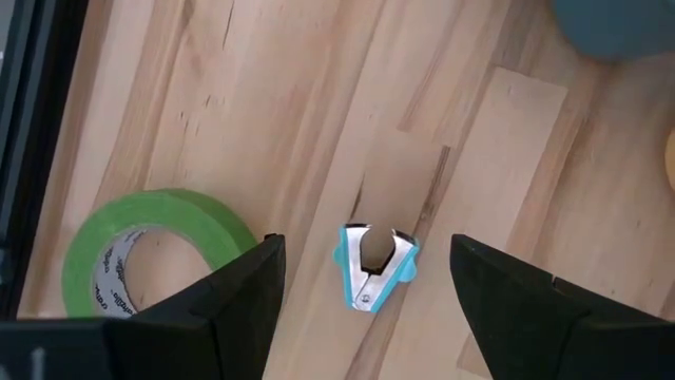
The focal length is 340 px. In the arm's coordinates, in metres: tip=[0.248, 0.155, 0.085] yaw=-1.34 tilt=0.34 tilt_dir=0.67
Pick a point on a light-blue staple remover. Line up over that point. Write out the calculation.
Light-blue staple remover: at (368, 289)
Going straight down, the gripper lands at: (382, 218)
Offset right in the picture ≈ -0.007 m
Offset up in the picture ≈ -0.040 m
Picture right, in the arm's axes = (cos(yaw), sin(yaw)) = (cos(-1.34), sin(-1.34)) = (0.229, -0.973)
Picture up, in the arm's axes = (-sin(yaw), cos(yaw)) = (0.973, 0.229)
Move = offset right × picture right + offset up × picture up = -0.007 × (0.229, -0.973) + (-0.040) × (0.973, 0.229) = (-0.041, -0.002) m
Goal = tip + move = (0.248, 0.155) + (-0.041, -0.002) = (0.207, 0.153) m
Distance to move = √((-0.041)² + (-0.002)²) = 0.041 m
Lined up before moving (within 0.02 m)? 0.041 ≥ 0.02, so no
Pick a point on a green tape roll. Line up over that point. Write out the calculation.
Green tape roll: at (142, 251)
Going straight down, the gripper lands at: (382, 218)
Offset right in the picture ≈ -0.160 m
Offset up in the picture ≈ -0.024 m
Picture right, in the arm's axes = (cos(yaw), sin(yaw)) = (cos(-1.34), sin(-1.34)) = (0.229, -0.973)
Picture up, in the arm's axes = (-sin(yaw), cos(yaw)) = (0.973, 0.229)
Move = offset right × picture right + offset up × picture up = -0.160 × (0.229, -0.973) + (-0.024) × (0.973, 0.229) = (-0.060, 0.150) m
Goal = tip + move = (0.248, 0.155) + (-0.060, 0.150) = (0.188, 0.305) m
Distance to move = √((-0.060)² + 0.150²) = 0.162 m
Lined up before moving (within 0.02 m)? 0.162 ≥ 0.02, so no
